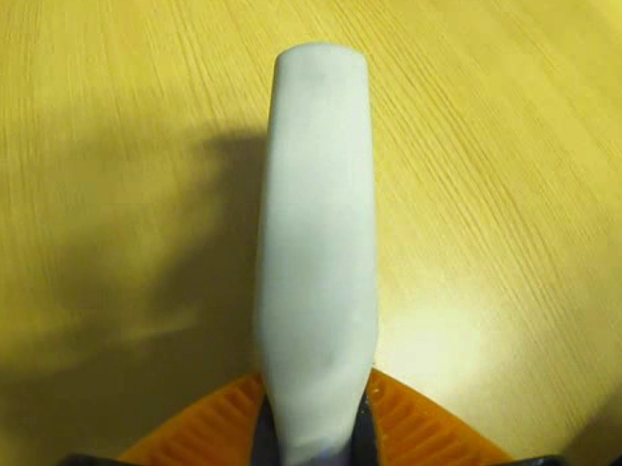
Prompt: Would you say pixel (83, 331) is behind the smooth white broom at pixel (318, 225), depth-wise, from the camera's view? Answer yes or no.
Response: yes

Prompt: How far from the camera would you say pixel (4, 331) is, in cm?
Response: Around 15.7 centimetres.

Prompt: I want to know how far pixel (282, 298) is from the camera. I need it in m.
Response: Looks like 0.102 metres.

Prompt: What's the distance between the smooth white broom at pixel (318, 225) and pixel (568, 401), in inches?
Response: I get 6.3 inches.

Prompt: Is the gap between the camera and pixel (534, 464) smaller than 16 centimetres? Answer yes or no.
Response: yes

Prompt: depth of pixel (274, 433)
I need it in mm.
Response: Approximately 104 millimetres.

